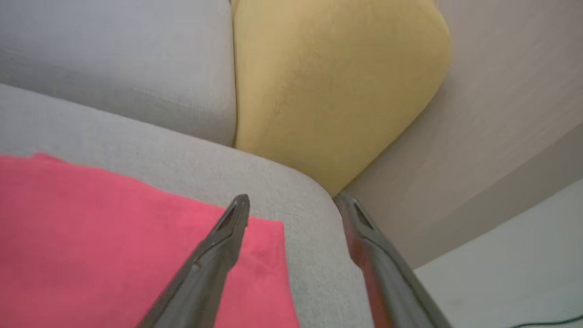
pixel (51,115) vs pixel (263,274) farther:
pixel (51,115)
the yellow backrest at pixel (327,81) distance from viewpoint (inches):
15.0
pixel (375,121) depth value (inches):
18.0
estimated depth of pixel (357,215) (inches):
3.6
